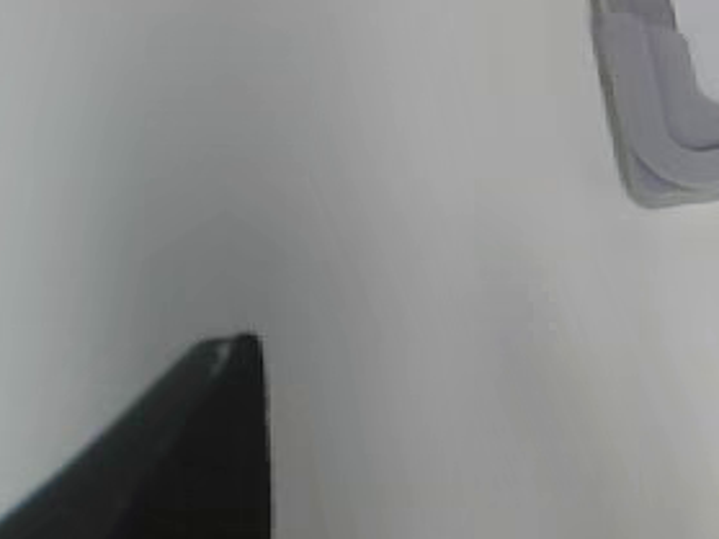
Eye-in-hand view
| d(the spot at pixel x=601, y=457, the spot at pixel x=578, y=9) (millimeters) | 114 |
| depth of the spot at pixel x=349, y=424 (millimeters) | 316 |
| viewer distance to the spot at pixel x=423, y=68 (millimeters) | 328 |
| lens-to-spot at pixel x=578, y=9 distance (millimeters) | 326 |
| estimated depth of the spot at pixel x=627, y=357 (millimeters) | 310 |
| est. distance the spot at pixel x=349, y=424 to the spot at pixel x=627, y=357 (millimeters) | 69 |
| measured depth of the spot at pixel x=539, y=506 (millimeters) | 307 |
